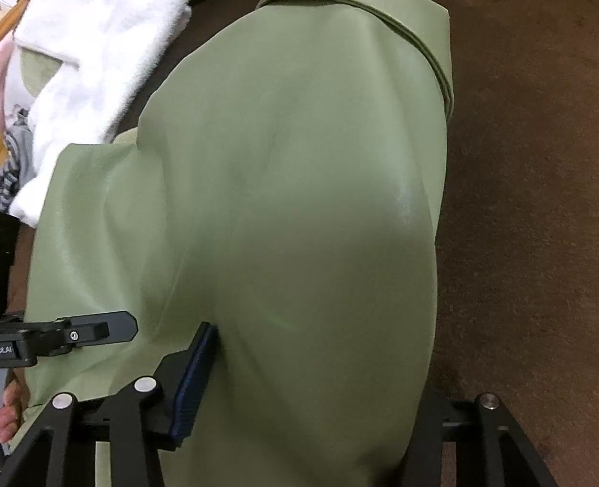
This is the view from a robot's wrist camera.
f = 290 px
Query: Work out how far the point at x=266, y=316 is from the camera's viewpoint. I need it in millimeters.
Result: It's roughly 83 millimeters from the lens.
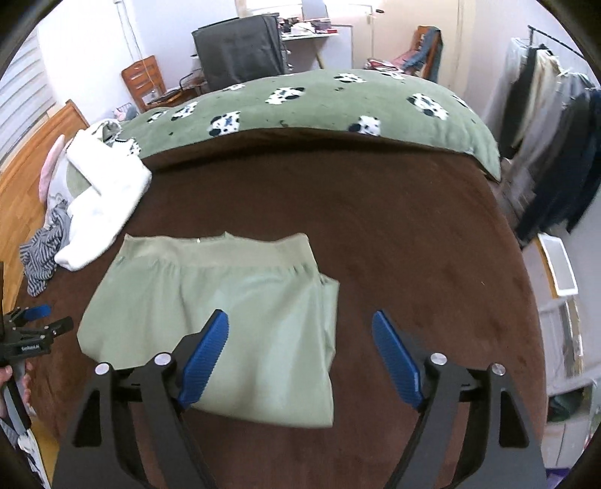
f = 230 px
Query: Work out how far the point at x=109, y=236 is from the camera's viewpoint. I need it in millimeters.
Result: It's roughly 538 millimeters from the lens.
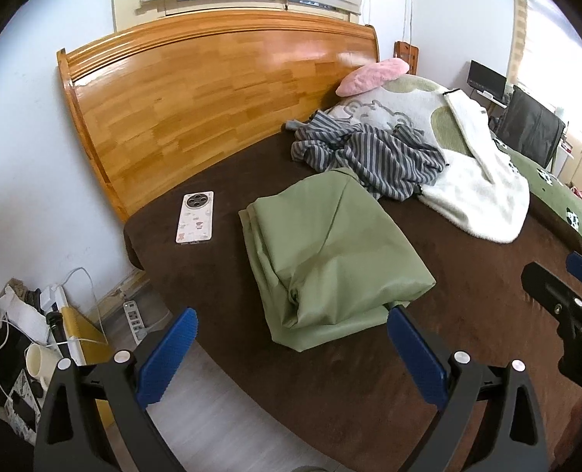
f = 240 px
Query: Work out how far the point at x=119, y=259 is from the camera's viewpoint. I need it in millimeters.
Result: It's roughly 693 millimeters from the lens.
